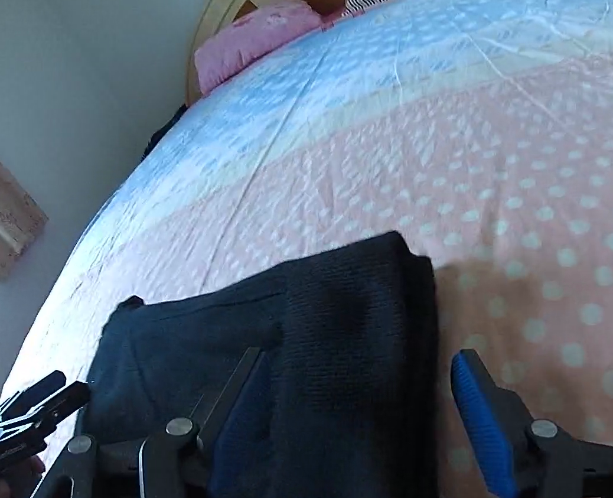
lens-to-spot at (x=604, y=432) distance = 80mm.
farther one between the spot at (x=395, y=2) and the spot at (x=303, y=322) = The spot at (x=395, y=2).
camera-to-spot at (x=100, y=325) distance = 407mm.
